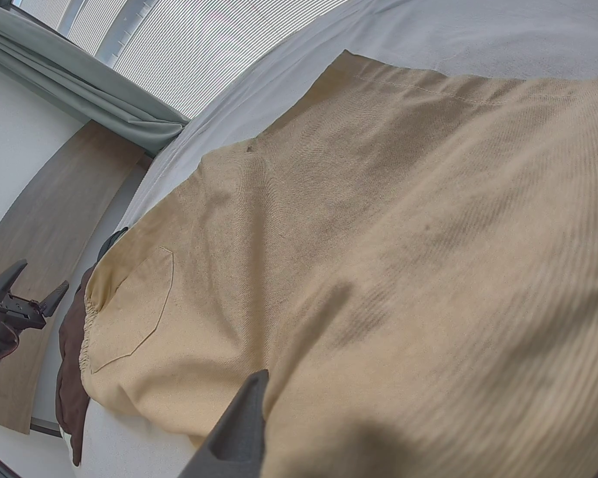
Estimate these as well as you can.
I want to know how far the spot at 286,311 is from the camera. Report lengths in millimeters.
Around 127 millimeters.
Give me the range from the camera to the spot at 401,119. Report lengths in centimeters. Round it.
Approximately 13 centimeters.
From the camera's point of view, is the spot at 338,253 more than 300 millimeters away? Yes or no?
no
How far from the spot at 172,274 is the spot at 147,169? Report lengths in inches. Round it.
Somewhere around 50 inches.
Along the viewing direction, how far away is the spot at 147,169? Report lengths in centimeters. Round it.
About 112 centimeters from the camera.
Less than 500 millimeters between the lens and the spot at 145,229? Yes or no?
yes
